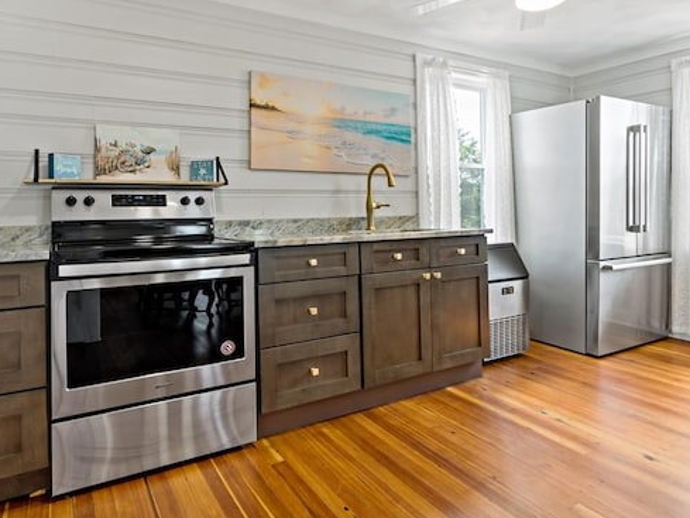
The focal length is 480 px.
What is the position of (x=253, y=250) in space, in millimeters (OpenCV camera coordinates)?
(-437, -42, 2244)

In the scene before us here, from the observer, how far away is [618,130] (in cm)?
361

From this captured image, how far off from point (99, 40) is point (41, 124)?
0.55 m

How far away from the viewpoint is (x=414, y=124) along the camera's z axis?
365 cm

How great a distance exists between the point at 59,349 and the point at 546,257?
3.47 meters

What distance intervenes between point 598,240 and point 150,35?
3.28 metres

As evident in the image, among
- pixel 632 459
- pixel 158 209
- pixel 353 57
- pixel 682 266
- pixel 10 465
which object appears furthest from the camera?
pixel 682 266

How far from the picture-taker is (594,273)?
3.59m

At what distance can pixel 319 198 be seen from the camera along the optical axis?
10.6 feet

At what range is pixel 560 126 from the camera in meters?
3.75

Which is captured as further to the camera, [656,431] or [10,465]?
[656,431]

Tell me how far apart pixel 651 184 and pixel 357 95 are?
2416 millimetres

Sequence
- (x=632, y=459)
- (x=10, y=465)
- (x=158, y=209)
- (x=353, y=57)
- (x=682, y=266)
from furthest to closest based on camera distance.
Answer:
(x=682, y=266)
(x=353, y=57)
(x=158, y=209)
(x=632, y=459)
(x=10, y=465)

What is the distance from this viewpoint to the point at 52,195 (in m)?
2.30

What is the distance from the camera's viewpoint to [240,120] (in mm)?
2894

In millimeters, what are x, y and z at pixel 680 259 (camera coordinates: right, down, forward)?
(2667, -6, 3964)

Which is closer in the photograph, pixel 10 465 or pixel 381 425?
pixel 10 465

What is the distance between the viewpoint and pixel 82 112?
2431mm

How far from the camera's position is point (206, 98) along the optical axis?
277 cm

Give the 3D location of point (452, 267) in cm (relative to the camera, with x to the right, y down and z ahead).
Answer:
(65, 5, 298)

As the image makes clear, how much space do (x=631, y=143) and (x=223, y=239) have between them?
3098 millimetres

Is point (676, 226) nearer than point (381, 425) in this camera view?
No

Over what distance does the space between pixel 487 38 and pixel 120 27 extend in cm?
272
